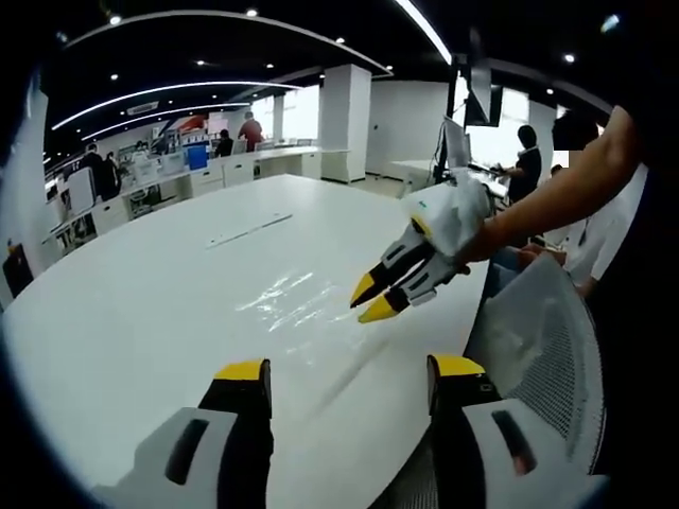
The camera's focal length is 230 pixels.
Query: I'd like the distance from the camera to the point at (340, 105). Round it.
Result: around 391 centimetres
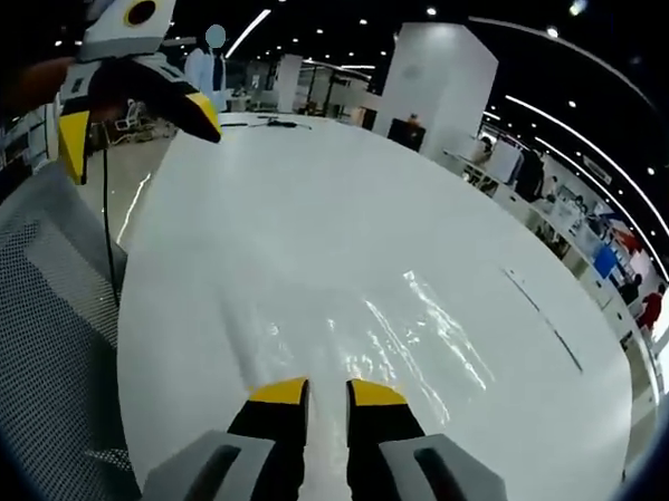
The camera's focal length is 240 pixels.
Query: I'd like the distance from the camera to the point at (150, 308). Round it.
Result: around 17 centimetres
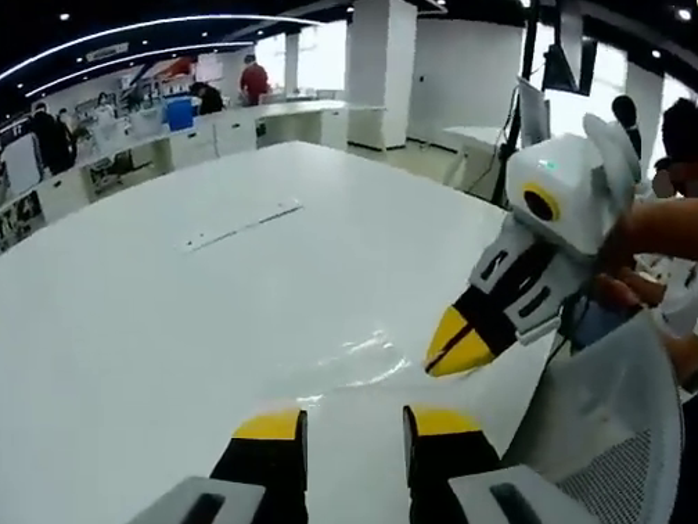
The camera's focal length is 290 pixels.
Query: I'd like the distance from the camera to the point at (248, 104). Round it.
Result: around 376 centimetres
